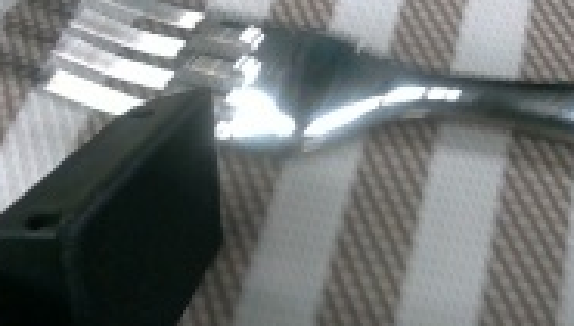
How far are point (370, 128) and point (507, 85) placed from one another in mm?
23

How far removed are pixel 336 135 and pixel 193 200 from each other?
0.031 m

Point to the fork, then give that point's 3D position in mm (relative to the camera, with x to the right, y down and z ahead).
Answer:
(383, 100), at (16, -10, 110)

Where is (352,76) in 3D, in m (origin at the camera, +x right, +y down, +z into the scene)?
(0.011, -0.015, 0.112)

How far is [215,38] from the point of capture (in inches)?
4.72

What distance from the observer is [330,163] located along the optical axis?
0.108 metres

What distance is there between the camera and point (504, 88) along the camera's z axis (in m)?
0.105

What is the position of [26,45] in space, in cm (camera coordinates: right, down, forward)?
(-4.4, -2.1, 12.6)

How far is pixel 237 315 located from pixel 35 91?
5.2 cm

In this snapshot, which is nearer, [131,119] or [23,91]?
[131,119]

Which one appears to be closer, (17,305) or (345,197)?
(17,305)

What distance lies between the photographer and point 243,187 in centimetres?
10.9

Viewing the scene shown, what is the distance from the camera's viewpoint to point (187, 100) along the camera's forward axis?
87mm

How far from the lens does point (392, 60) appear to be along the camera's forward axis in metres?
0.113

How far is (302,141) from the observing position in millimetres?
110

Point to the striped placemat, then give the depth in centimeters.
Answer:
(507, 318), 9.4 centimeters

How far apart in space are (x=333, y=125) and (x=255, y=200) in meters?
0.017

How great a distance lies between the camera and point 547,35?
110 millimetres
